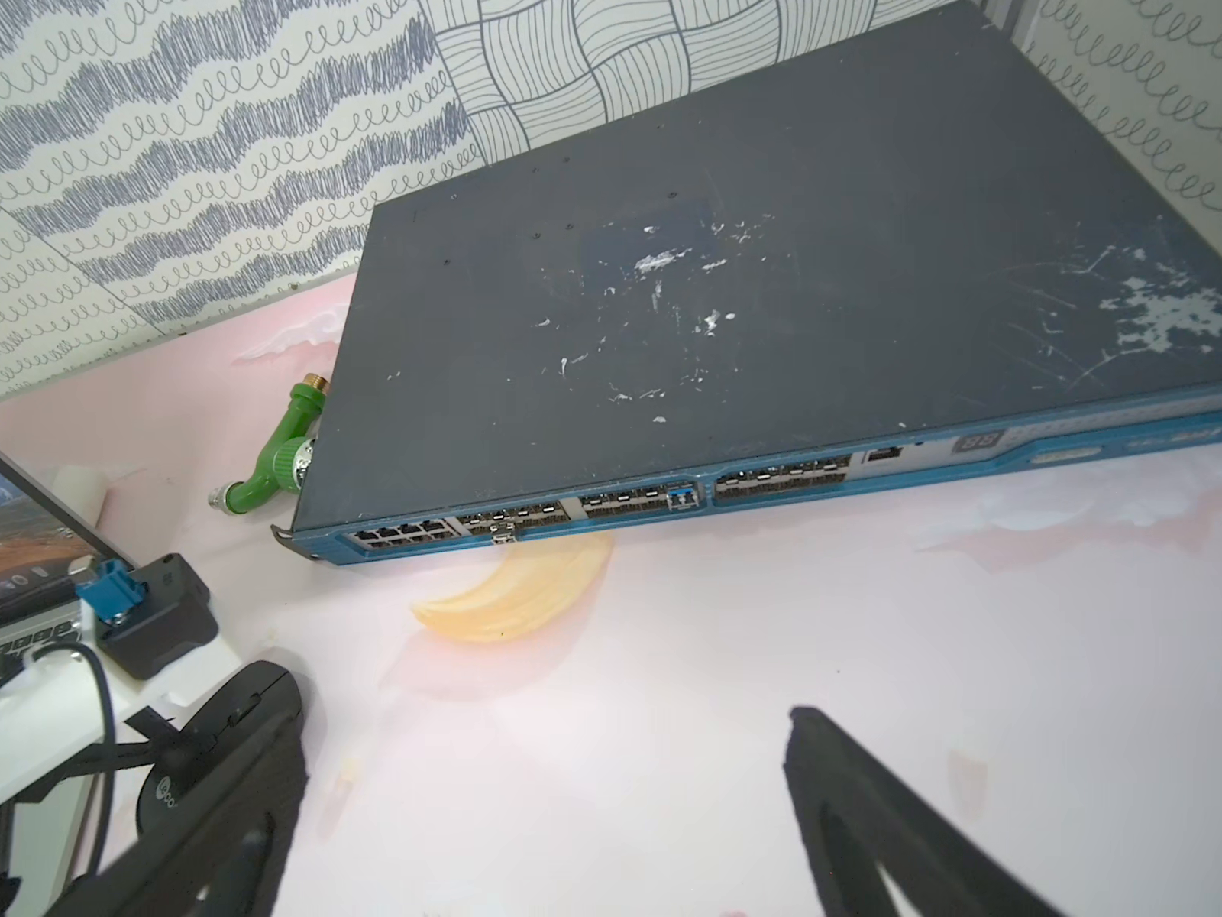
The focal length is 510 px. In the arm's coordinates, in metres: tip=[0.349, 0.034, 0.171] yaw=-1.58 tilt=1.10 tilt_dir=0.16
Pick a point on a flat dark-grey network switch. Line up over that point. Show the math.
Flat dark-grey network switch: pixel (768, 318)
Spot straight below the gripper: (659, 793)
Error right in the image ~ 0.087 m
Error up in the image ~ 0.193 m
Image right, in the arm's axes = (cos(yaw), sin(yaw)) = (cos(-1.58), sin(-1.58)) = (-0.009, -1.000)
Image up, in the arm's axes = (-sin(yaw), cos(yaw)) = (1.000, -0.009)
Move = error right * image right + error up * image up = 0.087 * (-0.009, -1.000) + 0.193 * (1.000, -0.009) = (0.192, -0.089) m
New position = tip + move = (0.349, 0.034) + (0.192, -0.089) = (0.541, -0.055) m
Length of the move = sqrt(0.192**2 + (-0.089)**2) = 0.212 m
Lined up already (within 0.02 m)? 0.212 >= 0.02, so no
